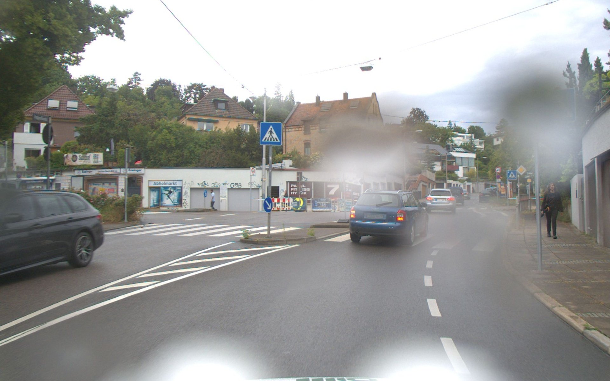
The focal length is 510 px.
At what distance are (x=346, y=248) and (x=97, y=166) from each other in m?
35.6

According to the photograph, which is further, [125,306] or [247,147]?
[247,147]

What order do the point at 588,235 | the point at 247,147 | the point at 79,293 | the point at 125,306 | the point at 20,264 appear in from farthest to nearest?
the point at 247,147 → the point at 588,235 → the point at 20,264 → the point at 79,293 → the point at 125,306

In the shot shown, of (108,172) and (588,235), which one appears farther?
(108,172)

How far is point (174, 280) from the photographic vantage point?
8.24 meters

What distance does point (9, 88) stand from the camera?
13557 millimetres

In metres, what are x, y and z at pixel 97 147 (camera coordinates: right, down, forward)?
(-19.88, -3.58, 47.94)

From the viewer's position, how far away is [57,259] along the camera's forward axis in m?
9.29

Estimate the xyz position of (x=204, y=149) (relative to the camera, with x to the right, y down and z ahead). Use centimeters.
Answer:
(-976, -334, 4763)

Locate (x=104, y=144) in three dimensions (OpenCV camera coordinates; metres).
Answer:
(-19.30, -3.84, 48.17)

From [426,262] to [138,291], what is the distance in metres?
6.07

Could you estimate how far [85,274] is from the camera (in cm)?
919

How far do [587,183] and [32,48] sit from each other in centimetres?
1551

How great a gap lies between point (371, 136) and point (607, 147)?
59469mm

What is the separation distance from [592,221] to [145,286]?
13518 mm

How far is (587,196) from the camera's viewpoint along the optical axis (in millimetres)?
15715

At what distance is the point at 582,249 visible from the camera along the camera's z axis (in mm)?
12383

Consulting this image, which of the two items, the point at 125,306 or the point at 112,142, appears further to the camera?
the point at 112,142

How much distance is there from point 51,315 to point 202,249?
6394 millimetres

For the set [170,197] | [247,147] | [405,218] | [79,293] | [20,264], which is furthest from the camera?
[247,147]

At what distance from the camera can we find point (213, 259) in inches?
420

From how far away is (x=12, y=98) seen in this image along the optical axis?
13372 millimetres

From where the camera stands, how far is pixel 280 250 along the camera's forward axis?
481 inches
